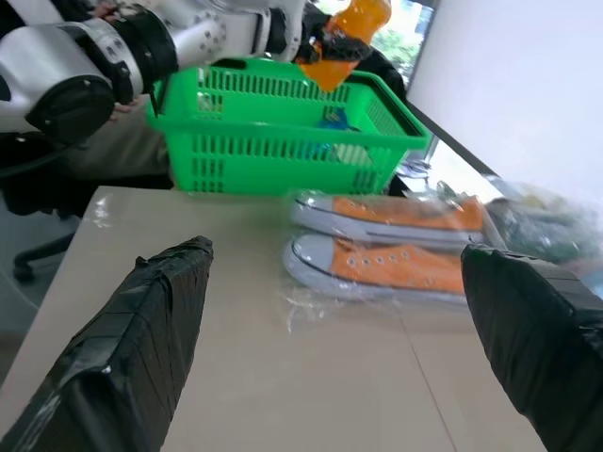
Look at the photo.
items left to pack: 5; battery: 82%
How long would a straight line from the point at column 287, row 274 to the green basket near column 282, row 141 be? (in centimeters)
Answer:
Measured point to point, the point at column 287, row 274 and the green basket near column 282, row 141 are 17.7 centimetres apart.
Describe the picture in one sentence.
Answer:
Between two black gripper fingers, a table holds a pair of orange and white shoes in clear plastic and a green basket, with a robot arm holding an orange item above it.
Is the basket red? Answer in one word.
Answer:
No
does the camera sit more than 70 centimetres from the point at column 287, row 274
Return a boolean.
Answer:
false
Is it the case that the green basket near column 282, row 141 is closer to the camera than the point at column 162, row 397? Return a boolean.
Answer:
false
How much depth separates the point at column 75, row 64 from the point at column 331, row 285? (in centimeters)
Answer:
The extra depth of the point at column 331, row 285 over the point at column 75, row 64 is 14.3 centimetres.
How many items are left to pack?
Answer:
There are 5 items left to pack.
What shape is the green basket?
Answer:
The green basket is roughly rectangular.
